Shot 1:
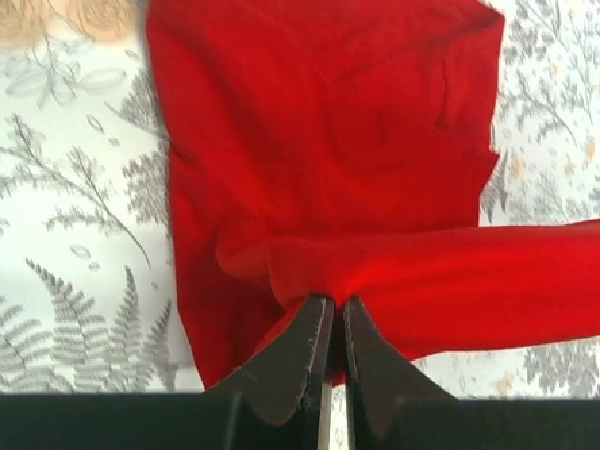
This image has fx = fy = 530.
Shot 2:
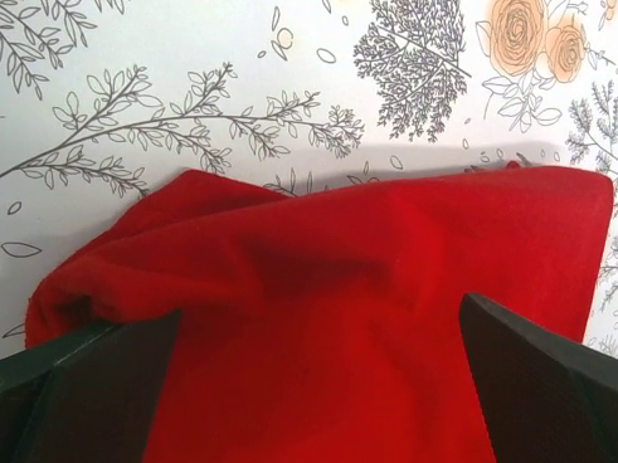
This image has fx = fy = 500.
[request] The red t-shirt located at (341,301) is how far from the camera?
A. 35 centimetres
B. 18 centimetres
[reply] B. 18 centimetres
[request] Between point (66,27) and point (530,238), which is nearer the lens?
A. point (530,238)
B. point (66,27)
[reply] B. point (66,27)
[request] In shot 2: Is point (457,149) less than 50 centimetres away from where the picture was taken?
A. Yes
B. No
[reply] A. Yes
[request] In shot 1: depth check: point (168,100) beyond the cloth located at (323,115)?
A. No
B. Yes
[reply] A. No
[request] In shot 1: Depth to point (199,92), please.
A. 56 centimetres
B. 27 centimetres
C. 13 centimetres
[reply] B. 27 centimetres
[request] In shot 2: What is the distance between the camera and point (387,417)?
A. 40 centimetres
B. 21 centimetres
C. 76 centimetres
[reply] B. 21 centimetres
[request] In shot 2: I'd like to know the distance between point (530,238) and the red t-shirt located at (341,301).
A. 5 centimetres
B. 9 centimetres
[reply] B. 9 centimetres
